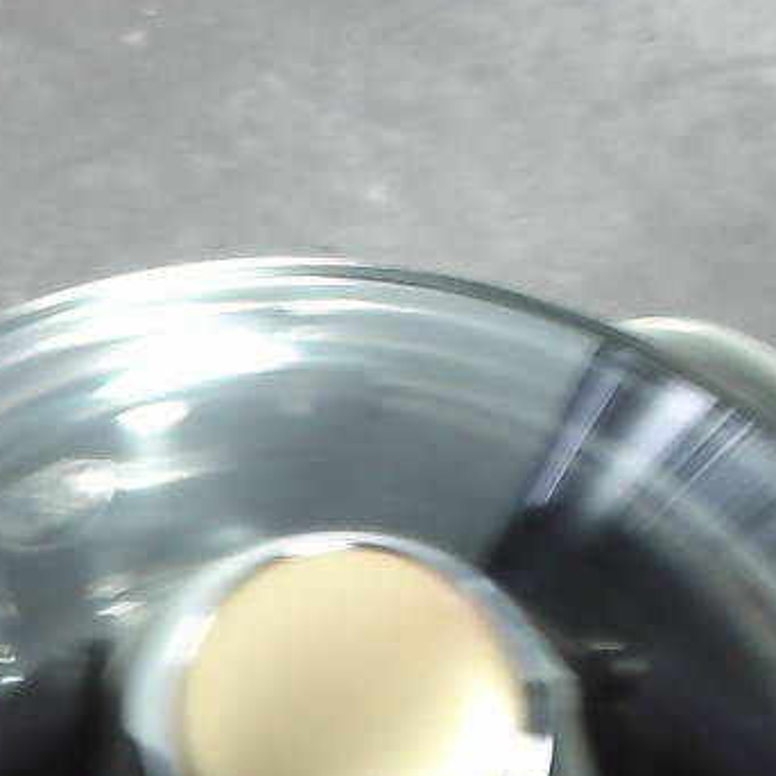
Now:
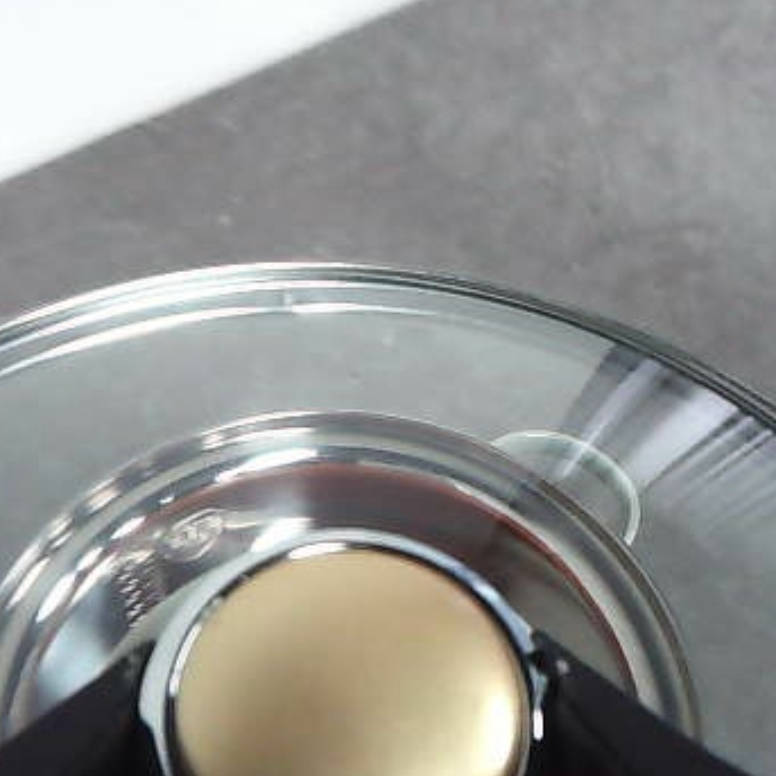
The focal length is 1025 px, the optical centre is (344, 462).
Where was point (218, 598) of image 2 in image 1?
moved
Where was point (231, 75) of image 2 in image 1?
out of view
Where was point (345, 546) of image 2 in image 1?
moved
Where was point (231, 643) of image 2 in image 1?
moved
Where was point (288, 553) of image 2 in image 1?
moved
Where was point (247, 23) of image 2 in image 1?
out of view
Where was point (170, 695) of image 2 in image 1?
moved
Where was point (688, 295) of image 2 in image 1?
out of view
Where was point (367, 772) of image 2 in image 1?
moved
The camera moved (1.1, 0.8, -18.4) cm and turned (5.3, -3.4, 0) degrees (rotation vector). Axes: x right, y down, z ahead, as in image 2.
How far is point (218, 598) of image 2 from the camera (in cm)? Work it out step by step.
Same point in image 1: it moved, so can't triangulate
Depth by eye ≈ 10.9 cm
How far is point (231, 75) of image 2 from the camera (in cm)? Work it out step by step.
Same point in image 1: out of view, so can't triangulate
Depth by eye ≈ 82.7 cm
